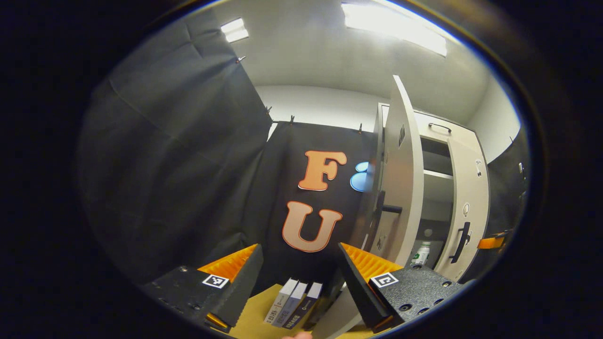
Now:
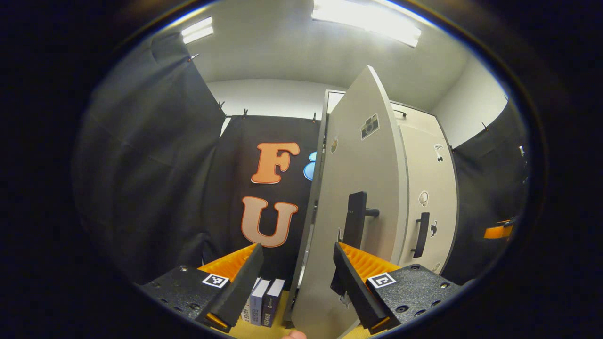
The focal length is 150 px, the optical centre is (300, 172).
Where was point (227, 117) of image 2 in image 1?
[274, 122]
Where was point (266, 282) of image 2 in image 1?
[304, 285]
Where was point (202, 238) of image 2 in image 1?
[239, 238]
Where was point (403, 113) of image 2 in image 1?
[448, 129]
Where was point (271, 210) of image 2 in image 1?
[315, 216]
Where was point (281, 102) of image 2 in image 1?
[325, 110]
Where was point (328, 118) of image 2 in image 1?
[384, 132]
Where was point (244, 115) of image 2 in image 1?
[291, 122]
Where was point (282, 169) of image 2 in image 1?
[329, 178]
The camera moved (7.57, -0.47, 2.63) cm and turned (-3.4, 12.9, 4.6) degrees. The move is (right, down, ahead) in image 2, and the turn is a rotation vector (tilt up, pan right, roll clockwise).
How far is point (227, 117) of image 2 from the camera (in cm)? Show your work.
Match in image 1: (274, 122)
Lens distortion: too large to triangulate
Depth ≈ 103.9 cm
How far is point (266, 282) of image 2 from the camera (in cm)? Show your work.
Match in image 1: (304, 285)
Lens distortion: too large to triangulate
Depth ≈ 41.9 cm
